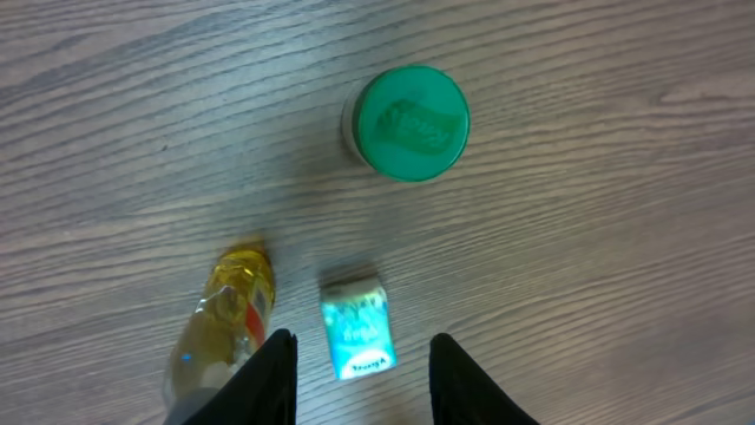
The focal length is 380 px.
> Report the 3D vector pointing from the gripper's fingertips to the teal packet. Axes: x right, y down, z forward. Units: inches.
(-0.7, 1.4, 8.1)
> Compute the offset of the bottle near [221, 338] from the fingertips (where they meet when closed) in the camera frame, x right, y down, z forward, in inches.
(-3.1, 1.2, 3.9)
